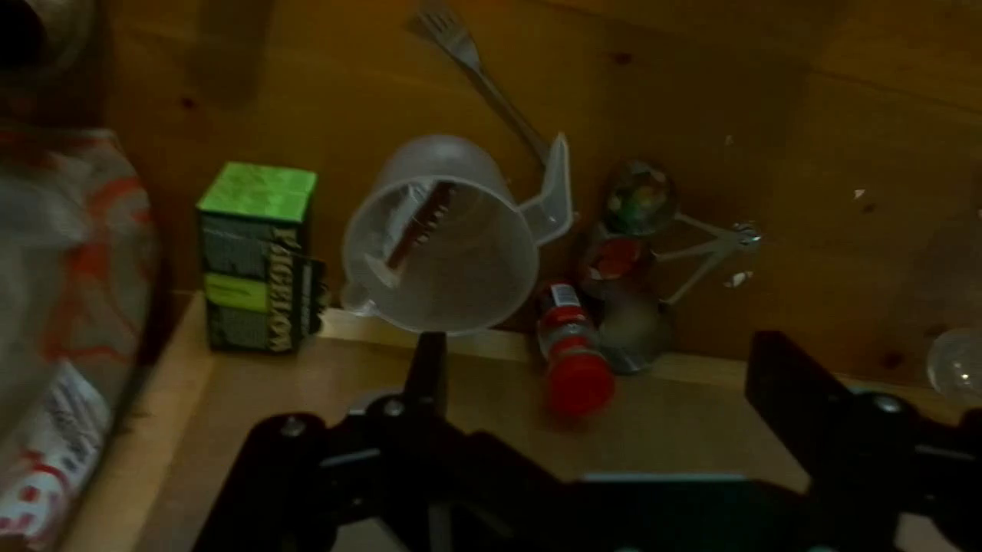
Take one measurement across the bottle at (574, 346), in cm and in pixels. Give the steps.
True size ≈ 4.9 cm
Edge pixels: (541, 352), (597, 343)
Size in the image = sqrt((597 - 541)^2 + (352 - 343)^2) = 57 px
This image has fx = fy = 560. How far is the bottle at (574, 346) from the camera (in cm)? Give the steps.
Depth = focal length * true size / size in the image = 560 * 4.9 / 57 = 48.1 cm
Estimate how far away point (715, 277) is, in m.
0.56
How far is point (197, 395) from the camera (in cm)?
42.1
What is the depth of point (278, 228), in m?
0.39
